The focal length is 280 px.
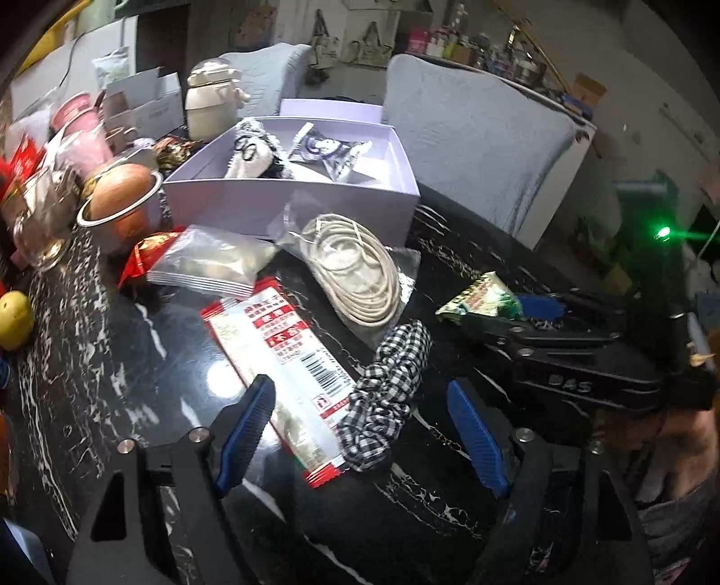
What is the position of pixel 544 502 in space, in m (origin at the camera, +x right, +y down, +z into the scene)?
(0.046, 0.050, 0.044)

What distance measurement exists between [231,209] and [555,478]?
258 millimetres

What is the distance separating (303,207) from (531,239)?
1607 millimetres

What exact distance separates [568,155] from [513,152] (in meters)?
1.020

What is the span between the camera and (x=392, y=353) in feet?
0.475

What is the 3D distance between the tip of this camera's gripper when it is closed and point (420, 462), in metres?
0.063

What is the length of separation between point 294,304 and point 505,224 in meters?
0.489

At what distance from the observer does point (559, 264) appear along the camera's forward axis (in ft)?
5.224

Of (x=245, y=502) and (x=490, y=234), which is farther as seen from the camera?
(x=490, y=234)

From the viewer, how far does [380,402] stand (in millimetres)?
120

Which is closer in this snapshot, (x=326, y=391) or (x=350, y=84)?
(x=326, y=391)

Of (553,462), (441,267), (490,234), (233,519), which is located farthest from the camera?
(490,234)

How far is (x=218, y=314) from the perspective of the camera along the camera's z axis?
17.0 cm

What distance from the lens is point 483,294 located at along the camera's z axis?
0.195 m

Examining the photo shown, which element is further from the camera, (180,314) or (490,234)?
(490,234)

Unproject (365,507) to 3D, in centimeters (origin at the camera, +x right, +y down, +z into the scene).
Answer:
(0.3, 10.4, 11.4)

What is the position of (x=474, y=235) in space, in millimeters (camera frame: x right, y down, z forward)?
(130, -77, 284)

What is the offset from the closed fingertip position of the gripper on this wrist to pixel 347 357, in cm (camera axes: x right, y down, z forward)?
(-0.7, -0.2, 4.0)

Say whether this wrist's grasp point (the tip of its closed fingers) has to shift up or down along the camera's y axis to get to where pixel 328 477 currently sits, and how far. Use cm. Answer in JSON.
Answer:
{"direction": "down", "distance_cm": 5.0}

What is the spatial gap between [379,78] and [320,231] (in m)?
2.217

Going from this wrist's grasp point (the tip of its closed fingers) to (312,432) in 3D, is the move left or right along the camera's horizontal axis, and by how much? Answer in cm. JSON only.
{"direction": "left", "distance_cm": 2.3}

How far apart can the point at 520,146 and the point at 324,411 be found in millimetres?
584

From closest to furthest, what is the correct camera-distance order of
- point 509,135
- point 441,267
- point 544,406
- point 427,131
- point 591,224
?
point 544,406, point 441,267, point 509,135, point 427,131, point 591,224

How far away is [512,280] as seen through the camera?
246 mm

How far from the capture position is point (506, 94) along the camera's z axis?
0.412 metres

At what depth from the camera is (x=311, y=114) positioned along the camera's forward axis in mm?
482

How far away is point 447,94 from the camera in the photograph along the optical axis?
18.14 inches
